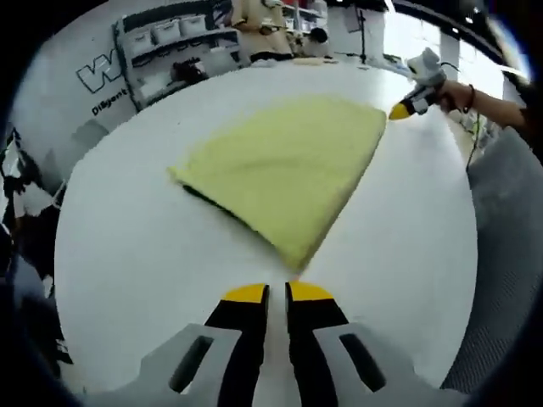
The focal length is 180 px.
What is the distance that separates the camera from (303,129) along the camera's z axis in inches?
10.34

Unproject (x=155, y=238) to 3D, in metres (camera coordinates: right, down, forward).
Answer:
(-0.127, 0.037, 0.158)

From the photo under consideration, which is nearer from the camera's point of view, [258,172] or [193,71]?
[258,172]

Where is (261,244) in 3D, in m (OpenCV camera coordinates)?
(-0.012, 0.035, 0.150)

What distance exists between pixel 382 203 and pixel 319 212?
73 millimetres

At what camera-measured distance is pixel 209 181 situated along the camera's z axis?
197 millimetres

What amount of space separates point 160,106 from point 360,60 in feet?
6.37

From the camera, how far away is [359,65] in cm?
108.6

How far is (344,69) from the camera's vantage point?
0.80m

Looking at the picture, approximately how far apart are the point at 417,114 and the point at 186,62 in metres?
2.79

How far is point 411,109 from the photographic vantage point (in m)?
0.26

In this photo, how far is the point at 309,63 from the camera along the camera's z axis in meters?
0.90

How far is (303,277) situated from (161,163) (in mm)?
271

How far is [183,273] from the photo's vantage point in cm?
13.4

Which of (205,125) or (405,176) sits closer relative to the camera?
(405,176)

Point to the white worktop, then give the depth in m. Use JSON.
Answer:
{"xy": [144, 254], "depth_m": 0.146}

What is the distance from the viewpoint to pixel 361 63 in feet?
4.42

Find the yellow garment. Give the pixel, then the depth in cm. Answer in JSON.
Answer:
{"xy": [284, 174], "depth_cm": 19.9}

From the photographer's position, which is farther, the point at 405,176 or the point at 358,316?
the point at 405,176
